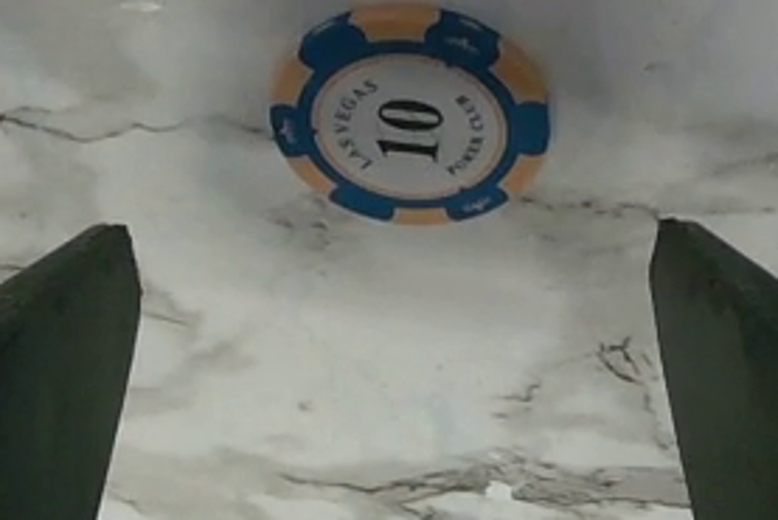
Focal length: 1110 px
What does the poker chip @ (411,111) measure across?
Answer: 4.0 cm
